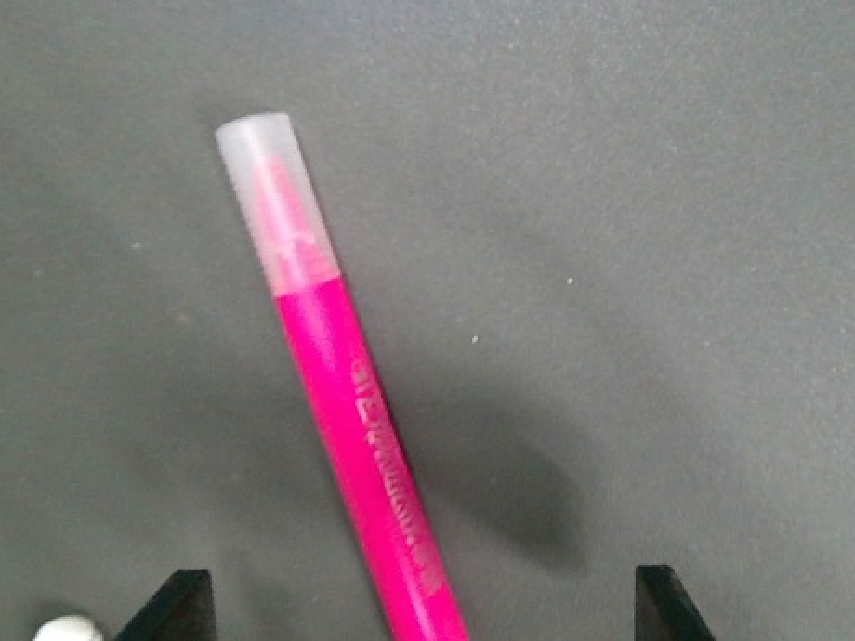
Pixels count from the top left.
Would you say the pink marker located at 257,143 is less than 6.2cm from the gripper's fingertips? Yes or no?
No

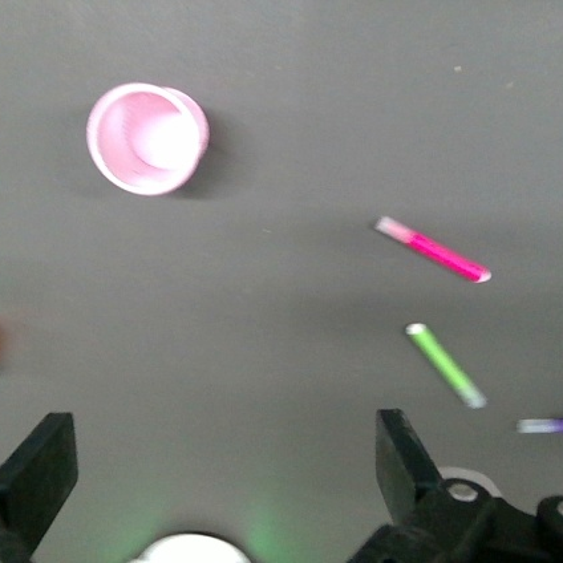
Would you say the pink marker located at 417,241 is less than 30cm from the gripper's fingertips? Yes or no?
No

